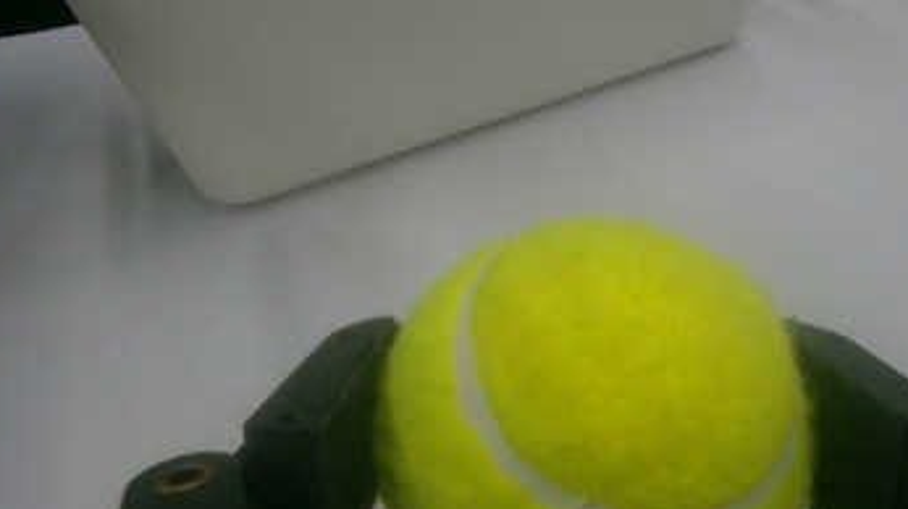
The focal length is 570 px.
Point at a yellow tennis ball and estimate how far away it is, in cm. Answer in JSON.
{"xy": [594, 442], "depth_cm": 6.7}
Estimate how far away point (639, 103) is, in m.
0.26
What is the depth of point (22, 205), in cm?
23.3
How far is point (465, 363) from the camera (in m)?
0.08
